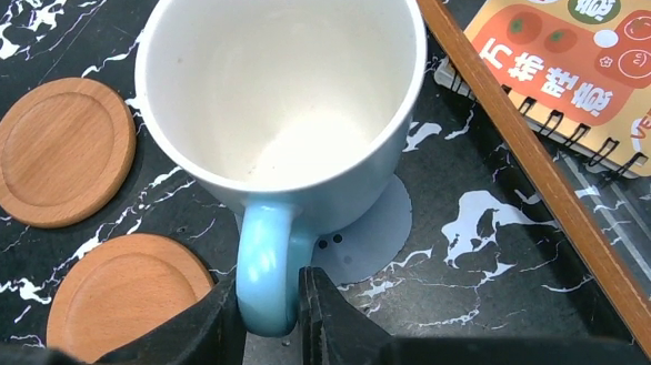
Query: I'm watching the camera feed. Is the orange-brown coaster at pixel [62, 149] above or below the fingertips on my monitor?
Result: The orange-brown coaster at pixel [62, 149] appears above the fingertips in the photo.
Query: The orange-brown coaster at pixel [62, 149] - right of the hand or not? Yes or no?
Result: No
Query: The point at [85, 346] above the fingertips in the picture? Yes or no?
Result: No.
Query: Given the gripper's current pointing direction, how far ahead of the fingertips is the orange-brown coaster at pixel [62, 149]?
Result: I'd say 11 centimetres.
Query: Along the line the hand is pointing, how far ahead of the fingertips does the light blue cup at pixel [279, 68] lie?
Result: 6 centimetres from the fingertips.
